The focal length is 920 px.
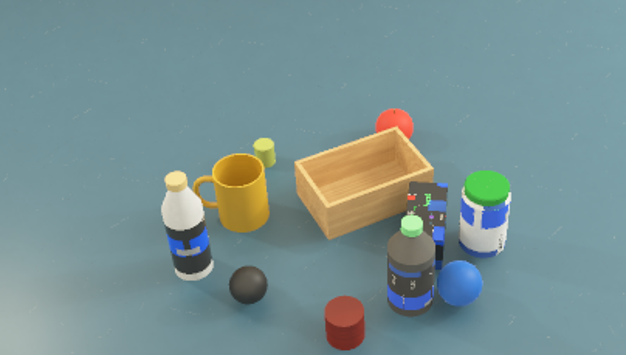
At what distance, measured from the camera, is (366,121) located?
1.682 meters

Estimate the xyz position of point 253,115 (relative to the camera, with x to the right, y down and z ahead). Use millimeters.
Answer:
(-110, -115, 1714)

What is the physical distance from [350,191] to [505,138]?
0.308 meters

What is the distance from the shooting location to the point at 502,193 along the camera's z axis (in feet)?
4.392

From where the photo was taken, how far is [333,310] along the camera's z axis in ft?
4.229

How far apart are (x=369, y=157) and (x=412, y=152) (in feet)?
0.283

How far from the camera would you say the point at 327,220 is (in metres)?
1.435

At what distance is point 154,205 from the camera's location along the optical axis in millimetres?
1548

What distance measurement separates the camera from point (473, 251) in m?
1.406

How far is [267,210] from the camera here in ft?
4.913

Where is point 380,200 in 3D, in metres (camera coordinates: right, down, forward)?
(0.108, 0.037, 1.461)

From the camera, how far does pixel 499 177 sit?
1.364 metres

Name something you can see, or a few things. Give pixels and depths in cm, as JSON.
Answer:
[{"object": "mug", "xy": [237, 202], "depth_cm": 144.4}, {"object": "bin", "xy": [358, 175], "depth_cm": 156.9}, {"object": "cylinder", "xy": [344, 323], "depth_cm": 127.2}, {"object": "ball", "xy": [248, 284], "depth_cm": 133.9}]

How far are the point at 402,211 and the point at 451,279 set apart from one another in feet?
0.716

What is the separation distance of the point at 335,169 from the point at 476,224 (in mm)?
286
